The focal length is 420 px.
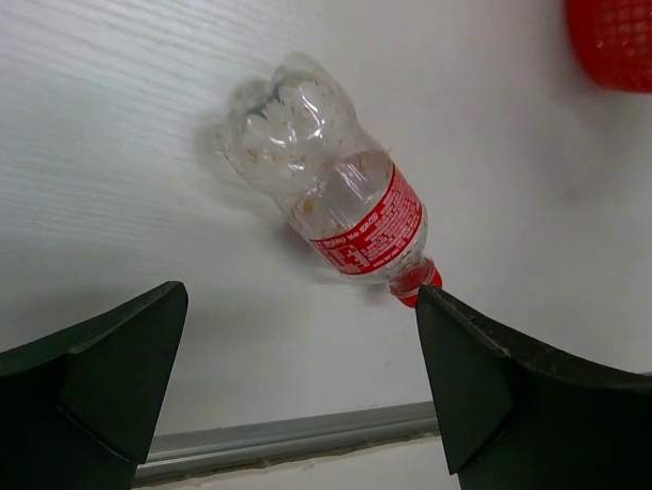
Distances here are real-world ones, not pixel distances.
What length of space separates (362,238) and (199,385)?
0.125 m

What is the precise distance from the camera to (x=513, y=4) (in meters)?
0.287

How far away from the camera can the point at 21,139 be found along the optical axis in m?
0.165

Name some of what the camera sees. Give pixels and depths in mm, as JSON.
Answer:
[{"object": "bottle", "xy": [337, 198], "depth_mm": 192}]

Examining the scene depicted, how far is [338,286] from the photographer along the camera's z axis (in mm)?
269

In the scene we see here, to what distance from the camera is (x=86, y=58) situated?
0.170 metres

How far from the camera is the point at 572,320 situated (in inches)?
17.39

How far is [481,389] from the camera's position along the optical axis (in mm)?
93

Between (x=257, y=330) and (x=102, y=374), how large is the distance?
0.155 meters

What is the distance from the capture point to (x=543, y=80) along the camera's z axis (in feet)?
1.061

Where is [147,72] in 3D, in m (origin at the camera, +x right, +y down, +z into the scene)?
(-0.079, -0.076, 0.183)

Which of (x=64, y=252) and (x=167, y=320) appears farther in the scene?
(x=64, y=252)

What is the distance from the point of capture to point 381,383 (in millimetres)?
311

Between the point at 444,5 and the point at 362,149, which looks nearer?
the point at 362,149

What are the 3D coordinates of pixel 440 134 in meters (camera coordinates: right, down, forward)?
(0.076, -0.074, 0.282)

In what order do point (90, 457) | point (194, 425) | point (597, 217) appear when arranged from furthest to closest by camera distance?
1. point (597, 217)
2. point (194, 425)
3. point (90, 457)

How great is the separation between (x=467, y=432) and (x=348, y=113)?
13.6cm

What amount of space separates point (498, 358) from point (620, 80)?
1.156ft
